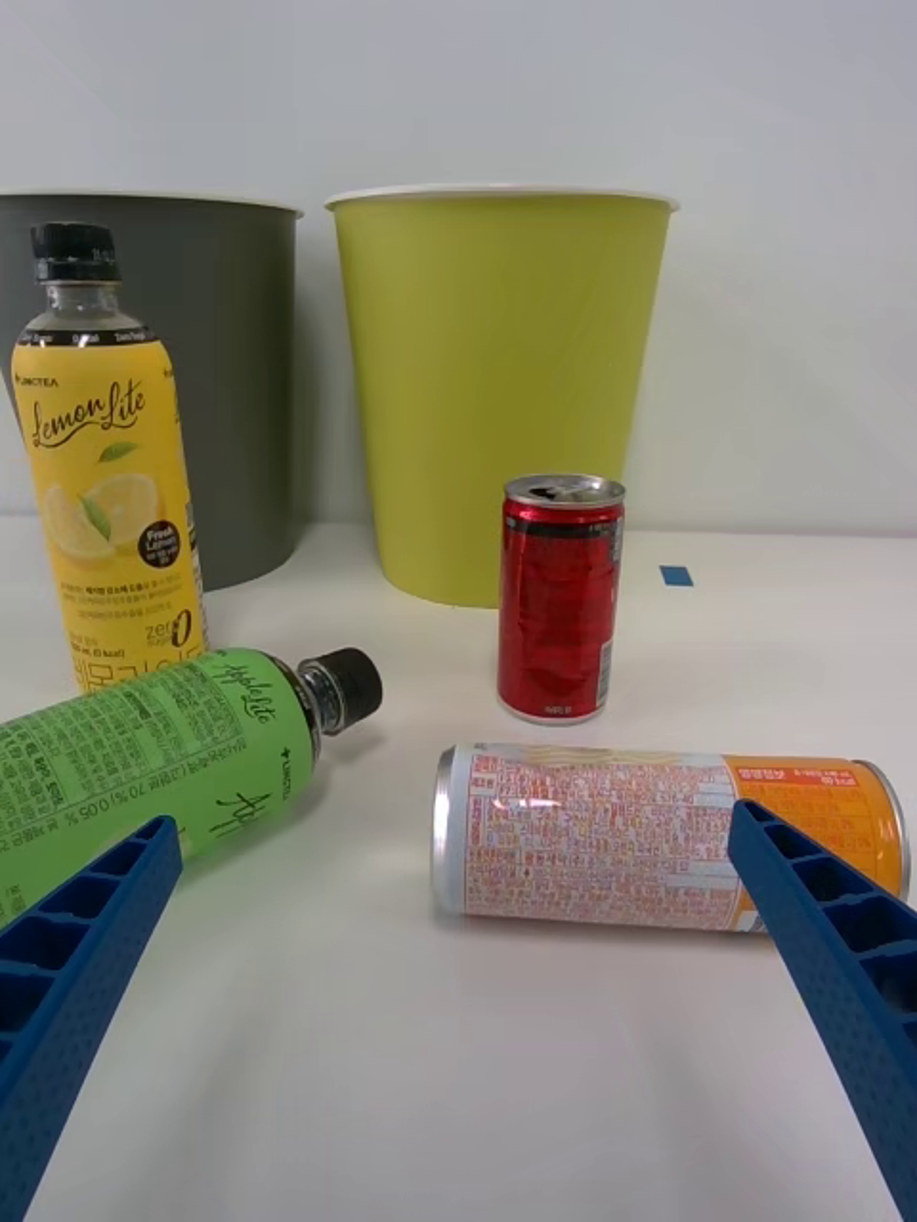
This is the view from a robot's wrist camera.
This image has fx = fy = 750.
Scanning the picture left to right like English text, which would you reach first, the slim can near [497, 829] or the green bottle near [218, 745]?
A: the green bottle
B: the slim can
A
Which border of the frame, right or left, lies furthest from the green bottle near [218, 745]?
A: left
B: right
B
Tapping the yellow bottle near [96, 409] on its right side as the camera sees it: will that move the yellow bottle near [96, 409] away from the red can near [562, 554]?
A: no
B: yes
B
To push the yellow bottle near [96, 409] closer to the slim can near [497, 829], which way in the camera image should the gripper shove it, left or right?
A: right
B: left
A
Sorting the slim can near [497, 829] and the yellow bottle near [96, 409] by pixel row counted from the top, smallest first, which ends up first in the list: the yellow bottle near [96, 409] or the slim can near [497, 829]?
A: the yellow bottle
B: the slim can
A
